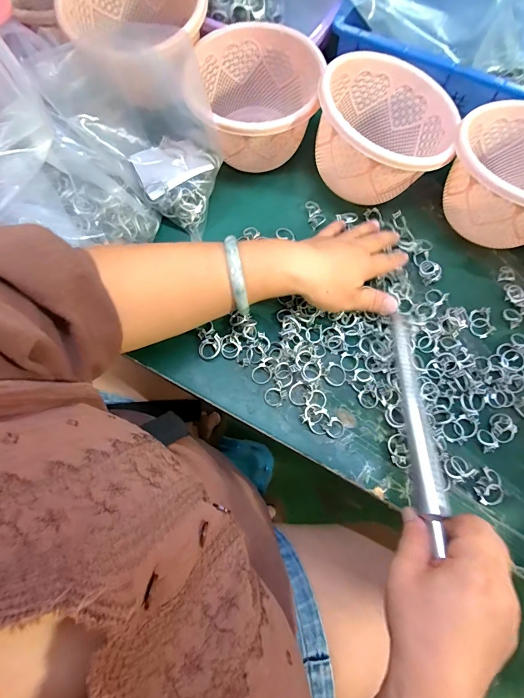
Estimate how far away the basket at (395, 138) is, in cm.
36.6
